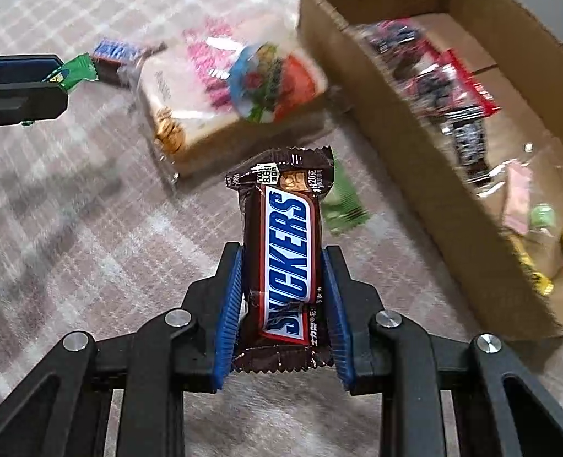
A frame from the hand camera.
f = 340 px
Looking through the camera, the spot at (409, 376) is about 6.4cm away.
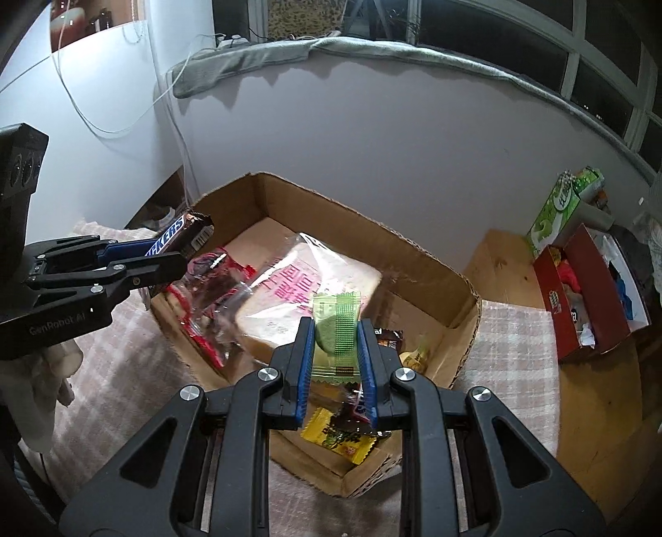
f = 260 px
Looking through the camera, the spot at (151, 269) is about 12.1cm away.
